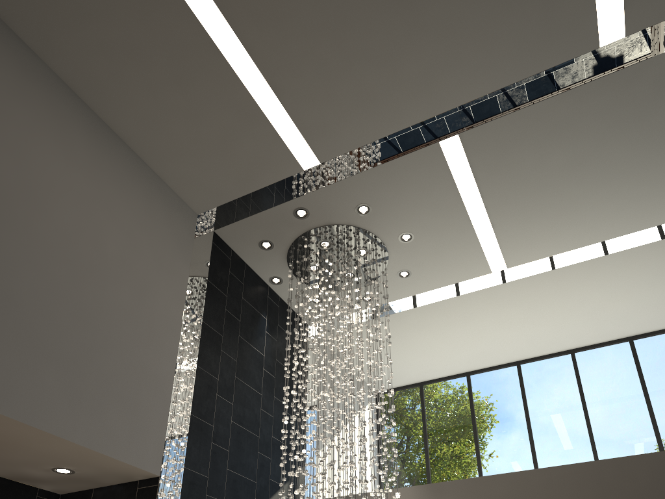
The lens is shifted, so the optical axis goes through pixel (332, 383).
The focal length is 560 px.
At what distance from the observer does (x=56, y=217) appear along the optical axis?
4.62 metres

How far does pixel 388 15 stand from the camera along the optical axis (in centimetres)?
452

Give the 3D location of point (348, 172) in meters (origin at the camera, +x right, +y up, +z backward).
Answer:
(0.17, 2.24, -5.94)

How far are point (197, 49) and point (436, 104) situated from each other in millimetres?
2186

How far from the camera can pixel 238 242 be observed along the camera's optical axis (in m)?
6.90

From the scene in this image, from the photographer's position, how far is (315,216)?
651cm

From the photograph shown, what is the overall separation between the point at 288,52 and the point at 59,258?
8.51 feet

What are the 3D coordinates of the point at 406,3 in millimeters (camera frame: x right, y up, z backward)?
(583, 3009, -4430)

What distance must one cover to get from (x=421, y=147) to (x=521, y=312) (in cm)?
349

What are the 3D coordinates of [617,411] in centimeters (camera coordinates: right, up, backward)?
(434, -42, -851)

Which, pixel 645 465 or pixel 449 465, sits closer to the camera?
pixel 645 465

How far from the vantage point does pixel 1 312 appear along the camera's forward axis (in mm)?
3998

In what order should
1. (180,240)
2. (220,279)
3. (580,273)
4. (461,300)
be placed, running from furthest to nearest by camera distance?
(461,300)
(580,273)
(220,279)
(180,240)

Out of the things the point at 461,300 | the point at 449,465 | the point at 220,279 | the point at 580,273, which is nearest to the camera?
the point at 220,279

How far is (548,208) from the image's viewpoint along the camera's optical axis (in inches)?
252

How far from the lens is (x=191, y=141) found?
220 inches

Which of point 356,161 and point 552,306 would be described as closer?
point 356,161

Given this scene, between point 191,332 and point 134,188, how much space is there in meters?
1.53

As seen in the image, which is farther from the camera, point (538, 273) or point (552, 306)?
point (552, 306)

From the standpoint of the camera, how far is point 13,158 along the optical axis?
14.3ft

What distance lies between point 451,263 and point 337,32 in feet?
10.9

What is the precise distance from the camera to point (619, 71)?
4.94 meters

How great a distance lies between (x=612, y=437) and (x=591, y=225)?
340 cm
